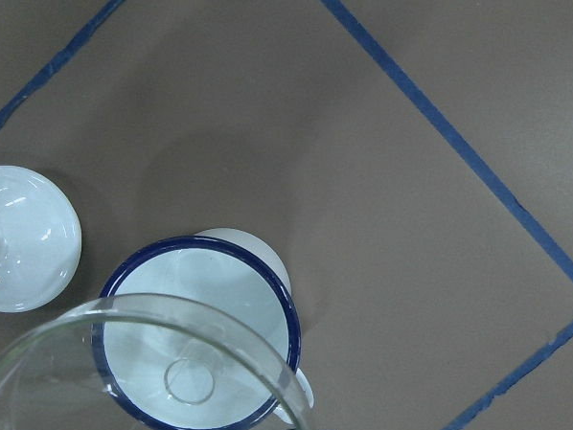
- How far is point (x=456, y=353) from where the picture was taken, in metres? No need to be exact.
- Roughly 0.33 m
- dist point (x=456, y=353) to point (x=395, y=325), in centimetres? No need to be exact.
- Roughly 5 cm
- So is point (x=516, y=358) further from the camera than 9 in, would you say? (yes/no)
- Yes
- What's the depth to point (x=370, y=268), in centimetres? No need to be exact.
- Roughly 32 cm
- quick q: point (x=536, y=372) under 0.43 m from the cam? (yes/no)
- Yes
